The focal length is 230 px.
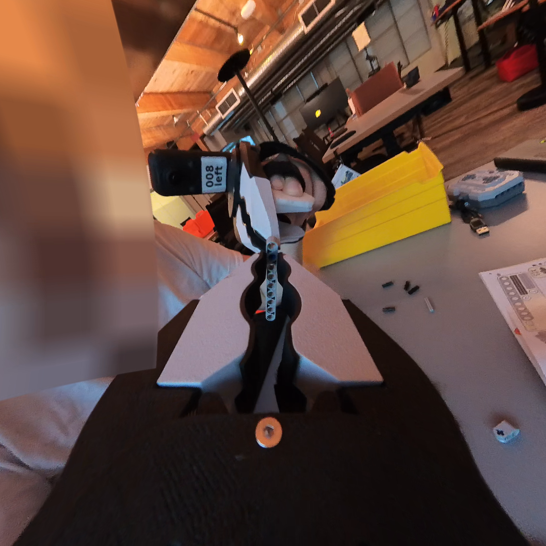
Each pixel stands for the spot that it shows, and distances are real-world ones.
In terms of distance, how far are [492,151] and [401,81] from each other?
3.381 feet

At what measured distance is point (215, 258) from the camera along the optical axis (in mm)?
436

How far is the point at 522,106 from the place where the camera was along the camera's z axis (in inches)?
82.98

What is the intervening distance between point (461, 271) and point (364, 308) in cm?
13.5

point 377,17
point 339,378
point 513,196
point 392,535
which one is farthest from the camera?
point 377,17

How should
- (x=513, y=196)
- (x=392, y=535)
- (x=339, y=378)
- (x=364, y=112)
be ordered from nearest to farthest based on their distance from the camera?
(x=392, y=535), (x=339, y=378), (x=513, y=196), (x=364, y=112)

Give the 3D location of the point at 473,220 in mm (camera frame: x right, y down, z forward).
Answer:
(312, -81, 356)

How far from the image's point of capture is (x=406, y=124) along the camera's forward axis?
3986 millimetres

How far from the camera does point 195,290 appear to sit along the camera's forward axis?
1.342ft

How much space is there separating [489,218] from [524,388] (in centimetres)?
27.5

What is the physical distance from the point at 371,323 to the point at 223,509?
66 millimetres

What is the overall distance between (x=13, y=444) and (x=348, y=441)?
1.039 feet

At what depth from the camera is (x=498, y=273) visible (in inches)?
10.80

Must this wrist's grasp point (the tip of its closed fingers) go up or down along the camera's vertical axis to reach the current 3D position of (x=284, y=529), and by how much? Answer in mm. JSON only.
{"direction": "down", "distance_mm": 56}

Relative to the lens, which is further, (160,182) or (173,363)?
(160,182)

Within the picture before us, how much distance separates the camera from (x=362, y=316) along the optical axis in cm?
8.6

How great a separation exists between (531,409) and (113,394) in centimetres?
27.7

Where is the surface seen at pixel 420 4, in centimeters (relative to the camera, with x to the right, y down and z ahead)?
(304.8, -555.0, 474.4)

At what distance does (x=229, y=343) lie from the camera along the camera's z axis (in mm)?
75

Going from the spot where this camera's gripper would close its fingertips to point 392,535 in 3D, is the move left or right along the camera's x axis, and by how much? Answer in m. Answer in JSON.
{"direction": "right", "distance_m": 0.021}

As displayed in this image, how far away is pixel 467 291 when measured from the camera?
28.2cm

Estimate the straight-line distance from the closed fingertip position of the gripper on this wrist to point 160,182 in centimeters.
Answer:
15.7

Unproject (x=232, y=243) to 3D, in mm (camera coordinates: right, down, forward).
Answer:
(-491, -357, 2755)

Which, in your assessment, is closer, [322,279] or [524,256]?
[524,256]

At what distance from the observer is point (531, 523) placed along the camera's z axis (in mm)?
140

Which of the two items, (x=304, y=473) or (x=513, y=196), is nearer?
(x=304, y=473)

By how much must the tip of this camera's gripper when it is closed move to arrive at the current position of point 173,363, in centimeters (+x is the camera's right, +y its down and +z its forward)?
(-2.9, 4.1, -8.4)
